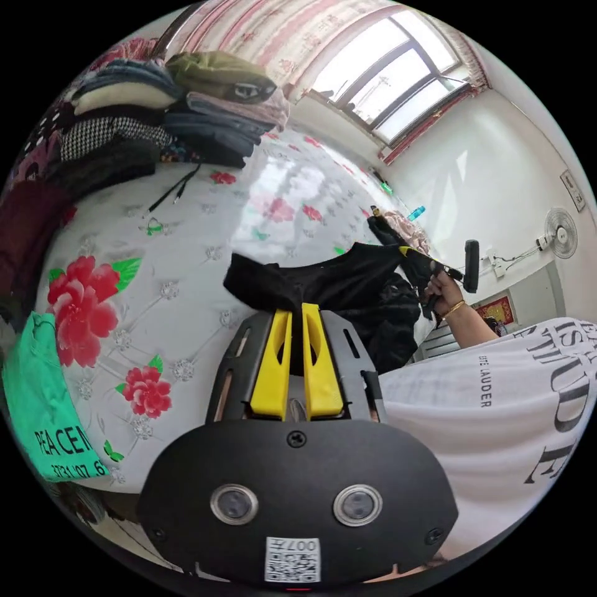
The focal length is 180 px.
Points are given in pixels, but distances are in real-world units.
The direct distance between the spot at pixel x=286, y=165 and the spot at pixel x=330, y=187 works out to 230 millimetres.
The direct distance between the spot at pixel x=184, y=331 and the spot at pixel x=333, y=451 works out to 259 millimetres.
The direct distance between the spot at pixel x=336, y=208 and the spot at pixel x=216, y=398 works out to 739 millimetres.
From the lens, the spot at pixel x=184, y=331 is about 226 millimetres away.
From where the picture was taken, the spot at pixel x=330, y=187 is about 714 millimetres away.
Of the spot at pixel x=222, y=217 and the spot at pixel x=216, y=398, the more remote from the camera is the spot at pixel x=222, y=217.
